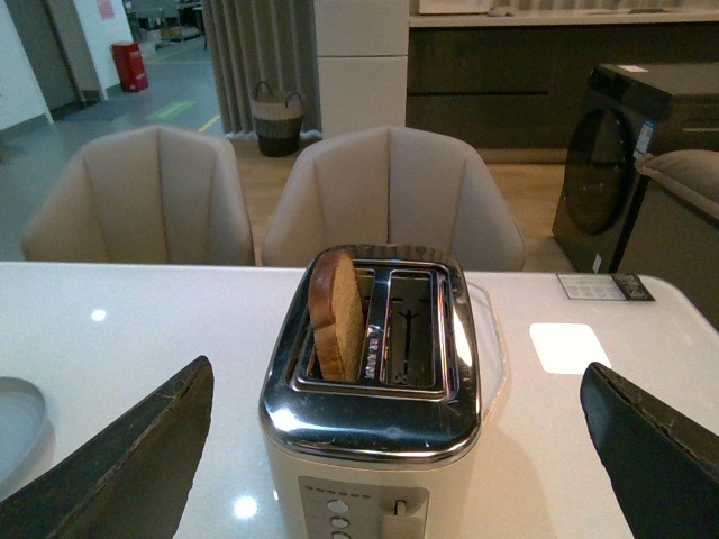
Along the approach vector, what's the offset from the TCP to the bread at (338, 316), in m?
Around 0.205 m to go.
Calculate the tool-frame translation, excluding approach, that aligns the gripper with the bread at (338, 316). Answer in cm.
It's 2.5 cm to the left and 12.9 cm down.
